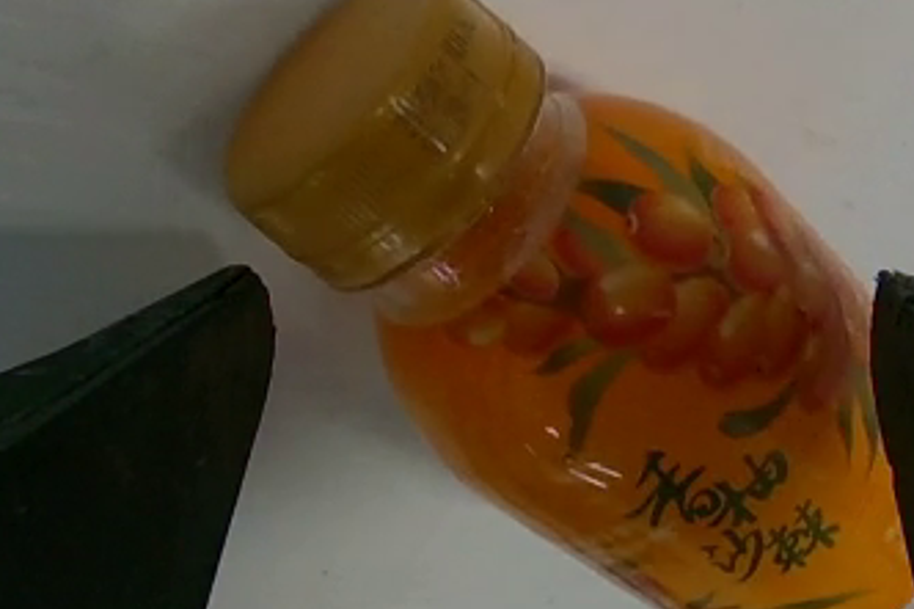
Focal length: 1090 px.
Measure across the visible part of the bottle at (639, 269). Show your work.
Real size: about 5.8 cm
Edge pixels: (476, 487), (731, 148)
Apparent size = sqrt((731 - 476)^2 + (487 - 148)^2) = 424 px
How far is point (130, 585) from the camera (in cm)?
10.8
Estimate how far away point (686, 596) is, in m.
0.16
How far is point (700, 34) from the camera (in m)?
0.19
